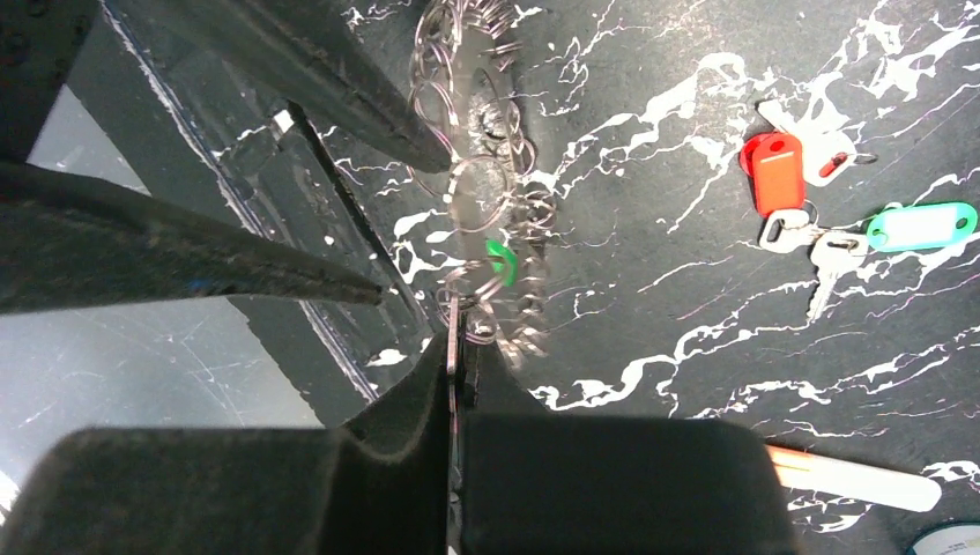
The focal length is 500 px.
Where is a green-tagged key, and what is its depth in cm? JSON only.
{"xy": [910, 228], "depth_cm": 24.7}
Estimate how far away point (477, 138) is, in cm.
26.6
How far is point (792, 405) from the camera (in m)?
0.307
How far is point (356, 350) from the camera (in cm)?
35.0
